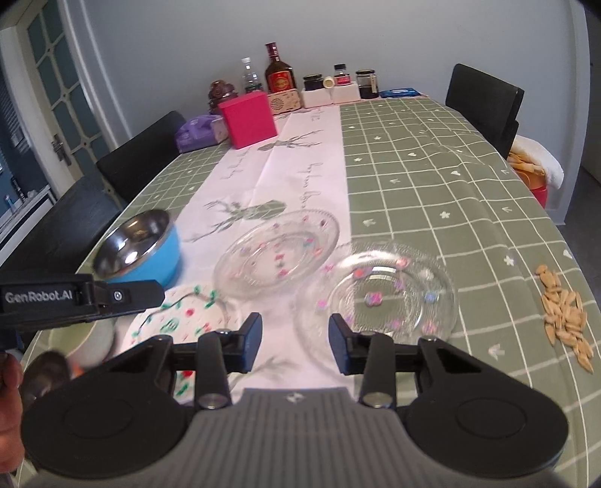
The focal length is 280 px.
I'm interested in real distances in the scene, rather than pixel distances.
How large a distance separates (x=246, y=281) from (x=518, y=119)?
1.19 m

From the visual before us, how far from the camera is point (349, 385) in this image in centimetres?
19.1

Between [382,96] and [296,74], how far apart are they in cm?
30.1

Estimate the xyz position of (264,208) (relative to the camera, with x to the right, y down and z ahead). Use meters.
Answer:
(-0.047, -0.066, 0.410)

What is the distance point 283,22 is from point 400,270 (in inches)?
35.83

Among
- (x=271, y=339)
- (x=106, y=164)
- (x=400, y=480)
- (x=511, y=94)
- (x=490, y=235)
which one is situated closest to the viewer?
(x=400, y=480)

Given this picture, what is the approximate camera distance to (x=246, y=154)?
611mm

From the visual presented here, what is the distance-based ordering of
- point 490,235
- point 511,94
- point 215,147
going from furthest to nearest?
point 215,147
point 511,94
point 490,235

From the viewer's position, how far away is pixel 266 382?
8.32 inches

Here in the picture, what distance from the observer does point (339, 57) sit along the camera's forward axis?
0.77 metres

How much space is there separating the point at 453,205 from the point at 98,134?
1.68 m

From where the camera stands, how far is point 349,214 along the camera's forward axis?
35.1 cm

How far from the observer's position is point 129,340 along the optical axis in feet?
0.86

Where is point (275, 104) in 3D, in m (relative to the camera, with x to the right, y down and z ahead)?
(-0.067, -0.485, 0.827)

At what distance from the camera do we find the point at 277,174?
1.594 feet

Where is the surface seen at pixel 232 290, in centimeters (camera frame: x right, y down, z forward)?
(-6.9, 4.1, 30.0)

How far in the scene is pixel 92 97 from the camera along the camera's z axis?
0.91 m

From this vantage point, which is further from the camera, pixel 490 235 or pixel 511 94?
pixel 511 94

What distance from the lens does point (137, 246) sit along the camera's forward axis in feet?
1.11

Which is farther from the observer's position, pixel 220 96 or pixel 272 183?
pixel 220 96

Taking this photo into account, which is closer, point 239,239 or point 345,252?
point 345,252

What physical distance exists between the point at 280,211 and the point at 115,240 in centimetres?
23.9

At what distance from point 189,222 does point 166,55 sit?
85.9 cm
